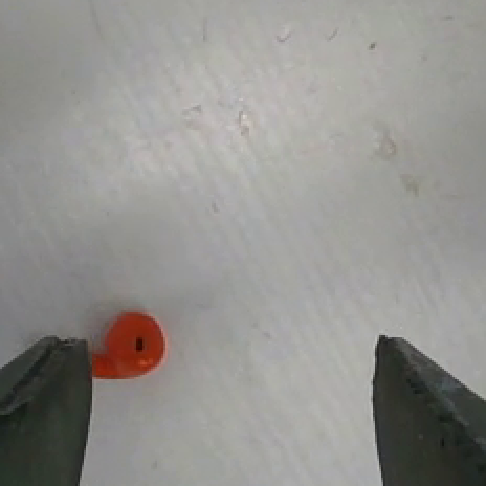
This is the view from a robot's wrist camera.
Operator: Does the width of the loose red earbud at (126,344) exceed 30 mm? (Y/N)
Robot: N.
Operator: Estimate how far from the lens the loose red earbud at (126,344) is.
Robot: About 21.5 cm.
